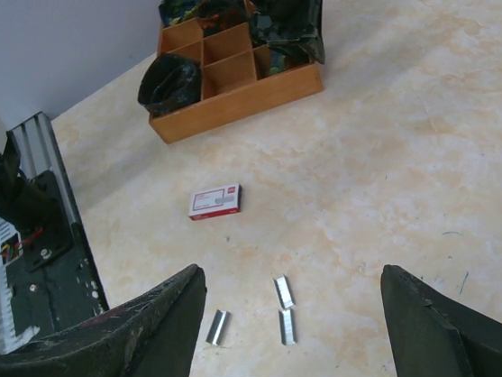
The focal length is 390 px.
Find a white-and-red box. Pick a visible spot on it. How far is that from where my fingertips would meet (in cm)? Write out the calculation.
Where the fingertips would meet: at (295, 273), depth ≈ 14.9 cm
White-and-red box: at (216, 202), depth ≈ 50.0 cm
Ahead = object depth - fingertip depth = 50.0 - 14.9 = 35.1 cm
Right of the fingertips ≈ -11.0 cm
Down from the fingertips ≈ -4.2 cm
Straight-line distance = sqrt(ahead^2 + right^2 + down^2) = sqrt(35.1^2 + (-11.0)^2 + (-4.2)^2) = 37.0 cm
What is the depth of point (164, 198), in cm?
54.8
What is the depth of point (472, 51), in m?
0.532
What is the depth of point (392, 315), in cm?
13.3
